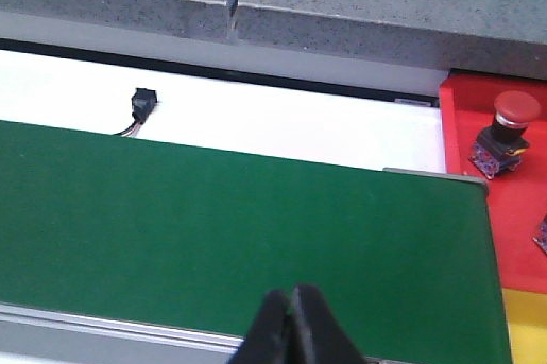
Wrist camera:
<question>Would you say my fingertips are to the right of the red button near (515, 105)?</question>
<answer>no</answer>
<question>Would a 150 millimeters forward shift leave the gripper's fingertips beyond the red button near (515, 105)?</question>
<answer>no</answer>
